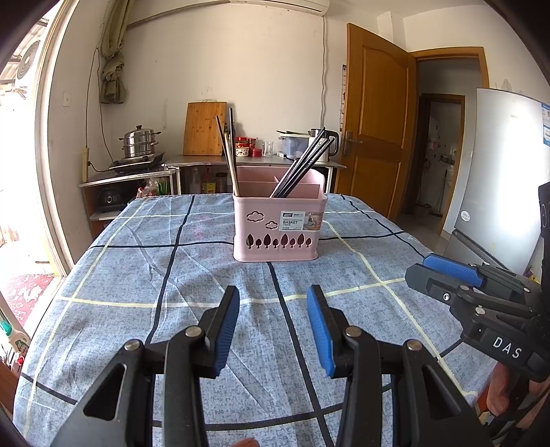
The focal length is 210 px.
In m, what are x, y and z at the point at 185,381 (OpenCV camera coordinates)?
(-0.027, 0.044, 0.050)

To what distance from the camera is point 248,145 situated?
59.34 inches

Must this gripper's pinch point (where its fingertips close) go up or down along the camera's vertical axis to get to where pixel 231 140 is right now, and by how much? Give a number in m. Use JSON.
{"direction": "up", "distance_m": 0.170}

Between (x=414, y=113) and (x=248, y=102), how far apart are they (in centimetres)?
145.9

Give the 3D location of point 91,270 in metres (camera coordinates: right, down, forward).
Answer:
(-0.313, 0.059, 0.264)

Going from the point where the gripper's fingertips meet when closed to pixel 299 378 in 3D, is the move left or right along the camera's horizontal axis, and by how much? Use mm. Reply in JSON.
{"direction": "right", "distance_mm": 27}

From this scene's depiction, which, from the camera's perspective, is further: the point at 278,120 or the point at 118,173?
the point at 278,120

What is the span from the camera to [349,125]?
131.3cm

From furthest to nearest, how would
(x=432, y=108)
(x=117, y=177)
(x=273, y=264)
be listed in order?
(x=432, y=108) → (x=117, y=177) → (x=273, y=264)

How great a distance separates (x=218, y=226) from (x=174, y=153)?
137.0 centimetres

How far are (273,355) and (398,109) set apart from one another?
1934mm

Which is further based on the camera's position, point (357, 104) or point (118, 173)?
point (357, 104)

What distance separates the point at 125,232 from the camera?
1.262 ft

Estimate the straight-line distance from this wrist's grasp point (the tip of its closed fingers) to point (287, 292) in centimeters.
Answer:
15.6

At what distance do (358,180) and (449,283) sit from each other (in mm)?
1618

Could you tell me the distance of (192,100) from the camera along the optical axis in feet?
4.273

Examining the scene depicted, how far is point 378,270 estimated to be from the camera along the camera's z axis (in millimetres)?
330

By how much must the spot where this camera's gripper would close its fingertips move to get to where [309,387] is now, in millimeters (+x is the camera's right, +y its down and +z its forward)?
(35, 107, 30)

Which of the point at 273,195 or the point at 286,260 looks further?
the point at 286,260

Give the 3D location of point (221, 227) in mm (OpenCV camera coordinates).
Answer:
(-105, -19, 433)

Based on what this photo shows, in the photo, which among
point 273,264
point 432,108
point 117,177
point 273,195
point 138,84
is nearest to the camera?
point 273,195

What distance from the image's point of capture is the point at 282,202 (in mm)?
305

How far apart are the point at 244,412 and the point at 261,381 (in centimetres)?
3.7

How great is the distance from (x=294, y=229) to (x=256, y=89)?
154.9cm

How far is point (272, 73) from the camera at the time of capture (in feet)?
4.326

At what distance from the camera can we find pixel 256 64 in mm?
1263

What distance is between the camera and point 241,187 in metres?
0.330
